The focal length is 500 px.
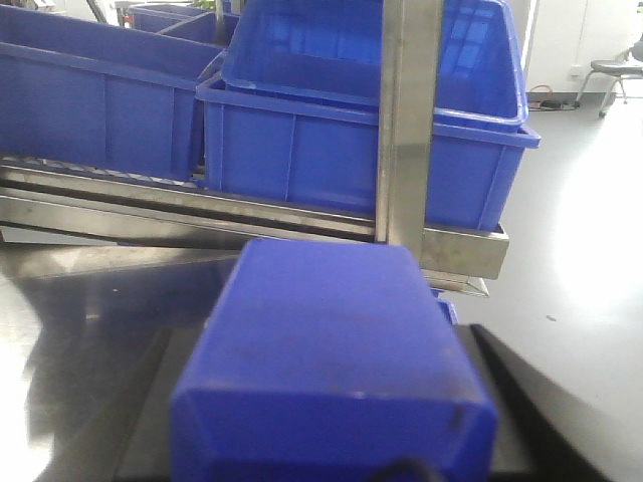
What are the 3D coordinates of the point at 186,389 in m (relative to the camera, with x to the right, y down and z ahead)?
(-0.018, 0.022, 0.068)

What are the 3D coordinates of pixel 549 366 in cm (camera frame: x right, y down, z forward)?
(68.2, 42.4, 149.5)

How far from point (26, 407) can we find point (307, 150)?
17.57 inches

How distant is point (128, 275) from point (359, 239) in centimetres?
30.5

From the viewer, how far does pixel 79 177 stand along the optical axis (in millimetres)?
719

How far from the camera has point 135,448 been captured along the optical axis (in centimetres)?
7.6

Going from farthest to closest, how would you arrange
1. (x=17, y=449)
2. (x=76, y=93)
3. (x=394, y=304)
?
(x=76, y=93) → (x=17, y=449) → (x=394, y=304)

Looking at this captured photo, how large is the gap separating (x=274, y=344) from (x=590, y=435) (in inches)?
1.88

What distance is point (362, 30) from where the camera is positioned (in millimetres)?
930

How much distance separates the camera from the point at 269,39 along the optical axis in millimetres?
916

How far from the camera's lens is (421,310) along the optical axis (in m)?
0.090

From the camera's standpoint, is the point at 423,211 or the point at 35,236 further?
the point at 35,236

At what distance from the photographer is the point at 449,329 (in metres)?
0.086

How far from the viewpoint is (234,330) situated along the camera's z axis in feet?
0.270

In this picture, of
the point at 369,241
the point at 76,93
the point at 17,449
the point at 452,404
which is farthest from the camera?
the point at 76,93

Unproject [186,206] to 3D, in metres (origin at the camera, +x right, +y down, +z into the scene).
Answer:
(-0.194, -0.026, 0.723)

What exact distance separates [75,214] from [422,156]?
47.8cm

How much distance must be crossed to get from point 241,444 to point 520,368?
0.181ft

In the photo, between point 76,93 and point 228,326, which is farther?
point 76,93

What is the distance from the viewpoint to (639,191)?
2689mm

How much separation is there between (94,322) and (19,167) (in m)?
0.331

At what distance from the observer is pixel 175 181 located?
0.790 m

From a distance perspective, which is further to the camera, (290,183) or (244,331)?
(290,183)
